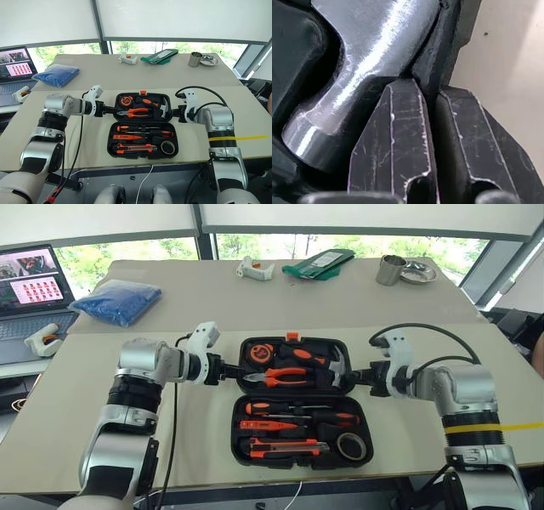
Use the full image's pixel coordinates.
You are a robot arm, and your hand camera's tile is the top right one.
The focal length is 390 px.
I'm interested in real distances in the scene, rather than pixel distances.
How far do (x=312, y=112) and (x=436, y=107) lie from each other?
1.22 inches

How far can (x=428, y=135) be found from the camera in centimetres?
6.7

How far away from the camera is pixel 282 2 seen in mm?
114

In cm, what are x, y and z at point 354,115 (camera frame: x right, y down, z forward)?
(-1.3, 0.3, 9.5)

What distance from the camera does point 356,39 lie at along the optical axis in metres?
0.093

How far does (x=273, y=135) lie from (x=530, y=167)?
0.068 m

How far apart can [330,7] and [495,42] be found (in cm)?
6.0

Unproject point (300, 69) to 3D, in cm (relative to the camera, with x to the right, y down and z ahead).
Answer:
(-3.0, -0.9, 10.7)

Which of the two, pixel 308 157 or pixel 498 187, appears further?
pixel 308 157

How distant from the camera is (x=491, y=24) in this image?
0.132 meters

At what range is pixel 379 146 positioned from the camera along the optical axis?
0.066 m

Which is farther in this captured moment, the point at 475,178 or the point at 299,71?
the point at 299,71

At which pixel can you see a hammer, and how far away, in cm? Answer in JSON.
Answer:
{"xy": [384, 16], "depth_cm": 9.1}

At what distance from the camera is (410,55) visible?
9.3cm

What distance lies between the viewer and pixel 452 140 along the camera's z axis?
6.9cm

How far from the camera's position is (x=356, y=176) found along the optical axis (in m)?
0.061

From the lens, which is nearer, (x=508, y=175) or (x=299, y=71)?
(x=508, y=175)
